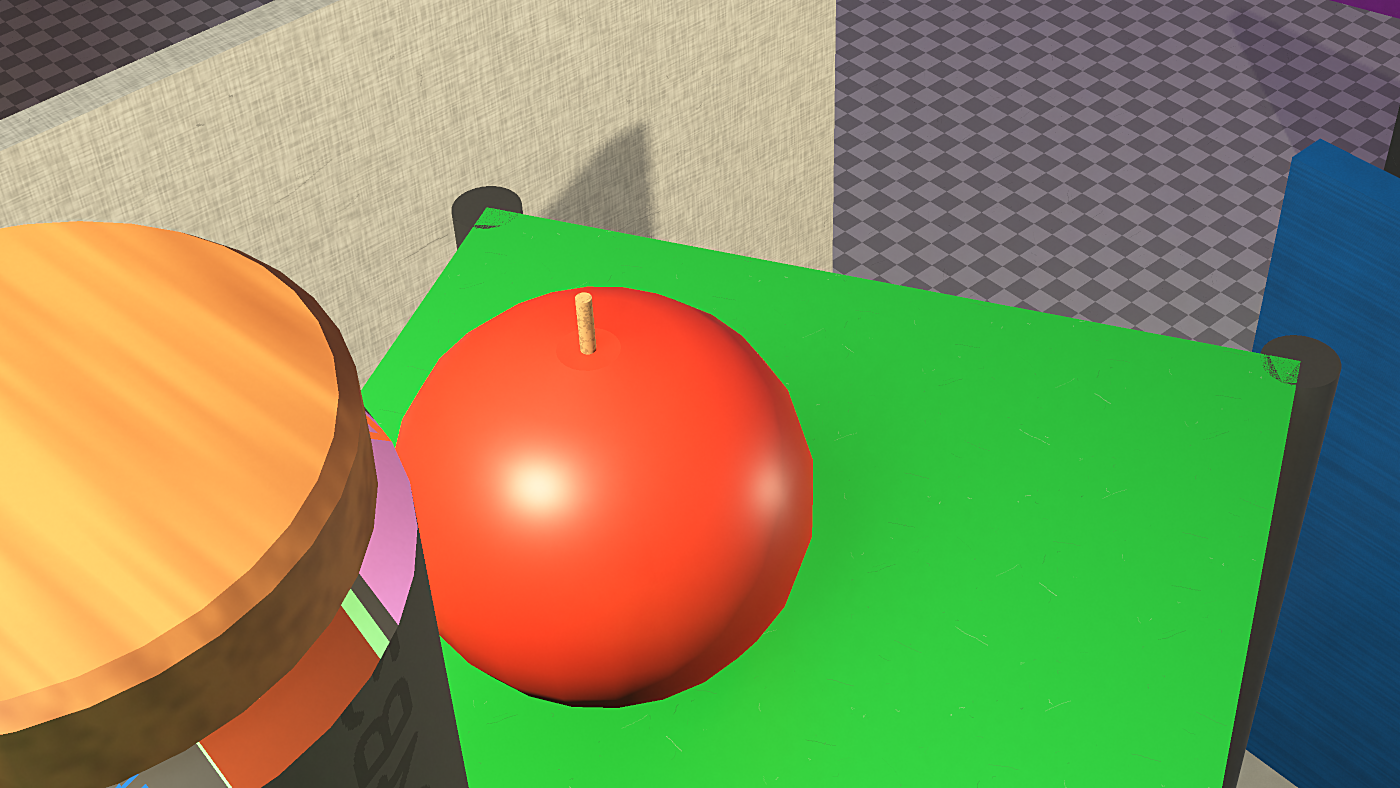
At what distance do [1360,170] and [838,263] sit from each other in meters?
1.91

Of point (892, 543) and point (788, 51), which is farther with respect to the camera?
point (788, 51)

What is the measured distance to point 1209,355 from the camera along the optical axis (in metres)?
0.39

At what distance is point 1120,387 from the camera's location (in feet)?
1.25

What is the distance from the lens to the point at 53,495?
0.19 metres

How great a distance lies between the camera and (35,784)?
17.4 centimetres

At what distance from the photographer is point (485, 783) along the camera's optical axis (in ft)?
1.04

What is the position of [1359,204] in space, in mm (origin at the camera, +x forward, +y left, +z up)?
(839, -282, 81)

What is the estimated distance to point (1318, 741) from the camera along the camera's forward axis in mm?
1033

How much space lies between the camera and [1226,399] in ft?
1.24

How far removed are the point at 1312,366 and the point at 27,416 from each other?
0.27m

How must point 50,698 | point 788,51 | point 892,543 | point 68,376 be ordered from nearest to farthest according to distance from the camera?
point 50,698 → point 68,376 → point 892,543 → point 788,51

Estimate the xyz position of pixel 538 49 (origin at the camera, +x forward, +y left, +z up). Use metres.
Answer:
(0.948, 0.078, 0.166)

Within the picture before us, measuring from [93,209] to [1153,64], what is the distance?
250.0 centimetres

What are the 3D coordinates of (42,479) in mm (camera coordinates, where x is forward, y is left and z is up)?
(188, 63, -8)

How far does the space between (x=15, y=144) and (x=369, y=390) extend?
17.92 inches

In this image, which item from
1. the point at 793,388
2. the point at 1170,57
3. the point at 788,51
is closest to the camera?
the point at 793,388

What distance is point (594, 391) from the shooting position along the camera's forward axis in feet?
0.96

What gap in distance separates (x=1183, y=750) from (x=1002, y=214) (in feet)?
8.35

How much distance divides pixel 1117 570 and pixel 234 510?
0.20m

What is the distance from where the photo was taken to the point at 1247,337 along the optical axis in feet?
8.55

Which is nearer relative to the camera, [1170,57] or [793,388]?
[793,388]

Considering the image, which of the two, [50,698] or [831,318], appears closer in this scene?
[50,698]
